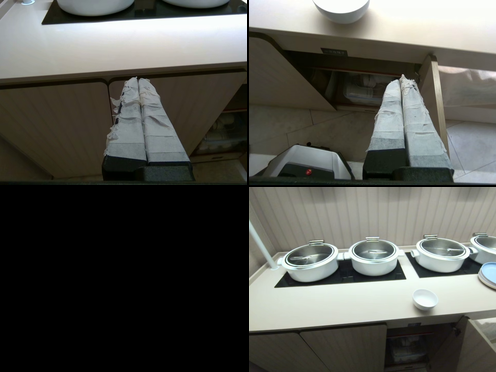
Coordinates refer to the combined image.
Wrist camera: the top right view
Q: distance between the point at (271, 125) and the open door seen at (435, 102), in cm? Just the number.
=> 126.6
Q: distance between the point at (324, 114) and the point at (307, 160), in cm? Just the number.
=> 39.6
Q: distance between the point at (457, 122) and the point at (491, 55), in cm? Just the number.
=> 100.9
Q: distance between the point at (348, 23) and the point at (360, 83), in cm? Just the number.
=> 70.8
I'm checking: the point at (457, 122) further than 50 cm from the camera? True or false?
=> true
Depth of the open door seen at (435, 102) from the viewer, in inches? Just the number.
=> 14.7
